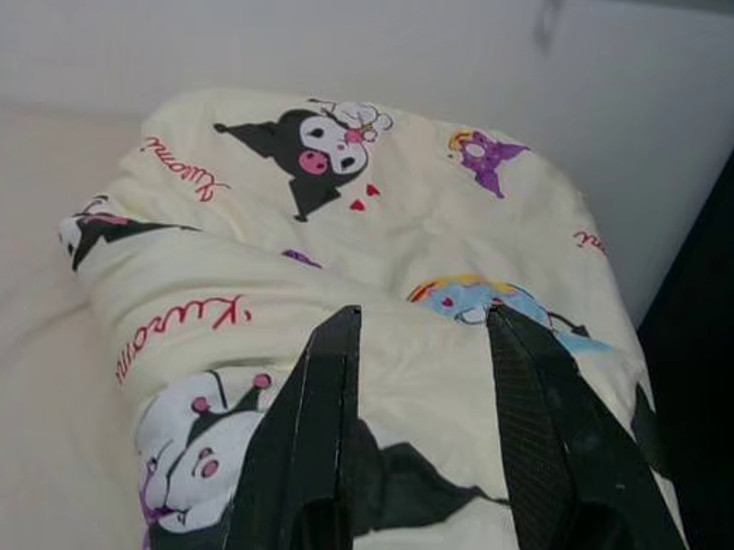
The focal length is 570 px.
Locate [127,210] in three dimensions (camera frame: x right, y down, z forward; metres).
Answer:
(-0.271, -0.073, 0.645)

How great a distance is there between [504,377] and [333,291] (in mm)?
385

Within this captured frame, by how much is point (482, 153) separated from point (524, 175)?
0.071 metres

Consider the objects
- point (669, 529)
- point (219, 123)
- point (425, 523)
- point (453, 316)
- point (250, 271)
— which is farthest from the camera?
point (219, 123)

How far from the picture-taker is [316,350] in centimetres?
9.4

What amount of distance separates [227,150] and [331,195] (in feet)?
0.513

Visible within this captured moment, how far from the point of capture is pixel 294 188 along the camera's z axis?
75.2 centimetres

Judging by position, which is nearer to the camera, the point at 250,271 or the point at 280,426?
the point at 280,426

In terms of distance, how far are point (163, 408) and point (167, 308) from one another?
104 millimetres

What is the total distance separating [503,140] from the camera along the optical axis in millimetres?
870

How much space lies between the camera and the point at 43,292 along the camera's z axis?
2.030 ft

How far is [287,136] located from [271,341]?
1.496 ft

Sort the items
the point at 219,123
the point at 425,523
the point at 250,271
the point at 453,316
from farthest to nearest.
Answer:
the point at 219,123 → the point at 453,316 → the point at 250,271 → the point at 425,523

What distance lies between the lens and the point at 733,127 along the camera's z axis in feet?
3.109

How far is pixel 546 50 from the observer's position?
88.6 cm

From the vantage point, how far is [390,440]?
1.219 ft

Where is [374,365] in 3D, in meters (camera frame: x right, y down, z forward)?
(0.006, 0.067, 0.424)

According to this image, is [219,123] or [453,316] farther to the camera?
[219,123]

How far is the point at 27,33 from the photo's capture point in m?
0.888

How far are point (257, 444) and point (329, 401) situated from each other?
0.012 meters

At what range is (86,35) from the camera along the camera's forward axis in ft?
2.913

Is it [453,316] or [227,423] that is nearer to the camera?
[227,423]

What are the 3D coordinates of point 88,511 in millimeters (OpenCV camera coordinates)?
(-213, 181, 443)
